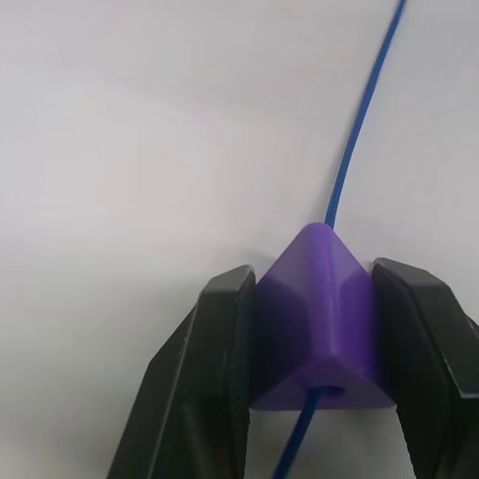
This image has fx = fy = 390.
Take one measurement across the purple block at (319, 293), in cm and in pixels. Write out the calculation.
Real size ≈ 3.9 cm
Edges: (318, 223), (321, 408)
Size in the image = √((321 − 318)² + (408 − 223)²) = 185 px
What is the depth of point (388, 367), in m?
0.078
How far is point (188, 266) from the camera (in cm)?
11.2
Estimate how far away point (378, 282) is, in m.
0.086
